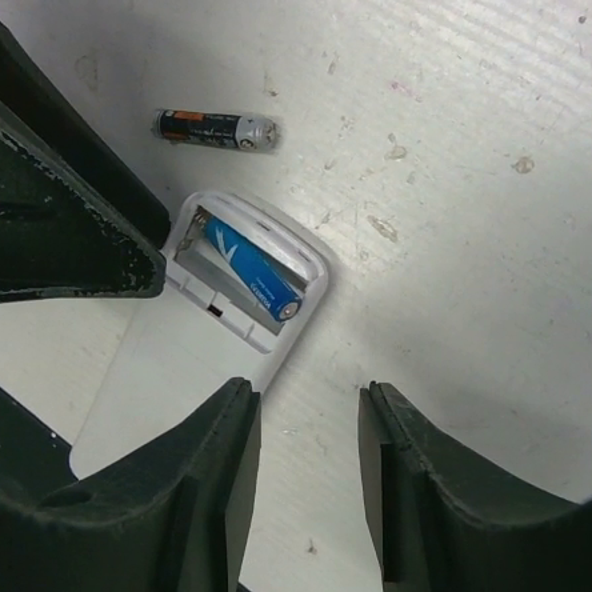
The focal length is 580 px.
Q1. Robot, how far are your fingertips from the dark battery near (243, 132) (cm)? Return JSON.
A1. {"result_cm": 8.6}

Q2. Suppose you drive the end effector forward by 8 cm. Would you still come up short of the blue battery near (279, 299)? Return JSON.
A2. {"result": false}

